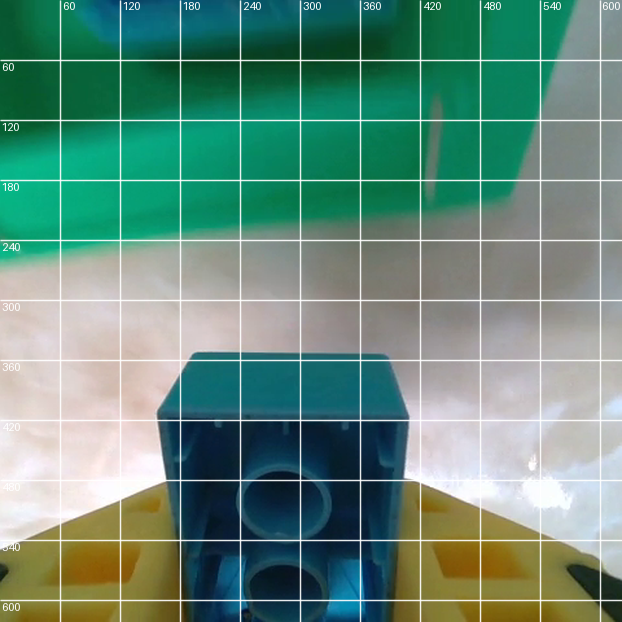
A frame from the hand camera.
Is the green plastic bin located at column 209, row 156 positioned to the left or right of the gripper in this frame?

left

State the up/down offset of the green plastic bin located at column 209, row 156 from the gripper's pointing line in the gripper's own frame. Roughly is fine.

up by 59 mm

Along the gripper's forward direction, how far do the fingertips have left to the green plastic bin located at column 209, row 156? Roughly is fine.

24 mm

